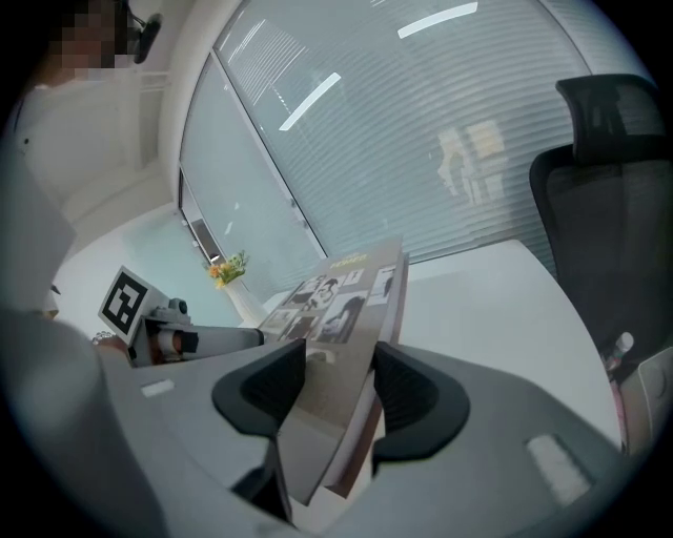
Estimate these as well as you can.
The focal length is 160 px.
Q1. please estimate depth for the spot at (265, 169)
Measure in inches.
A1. ~23.4 inches.

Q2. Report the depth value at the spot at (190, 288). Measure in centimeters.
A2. ~164.3 centimeters.

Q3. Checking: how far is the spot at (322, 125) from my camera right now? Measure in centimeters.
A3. ~41.2 centimeters.

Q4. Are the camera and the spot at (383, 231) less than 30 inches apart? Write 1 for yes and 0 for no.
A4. 1

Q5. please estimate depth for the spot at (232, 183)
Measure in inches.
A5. ~29.1 inches.

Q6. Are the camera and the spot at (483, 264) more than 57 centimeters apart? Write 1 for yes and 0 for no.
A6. 0

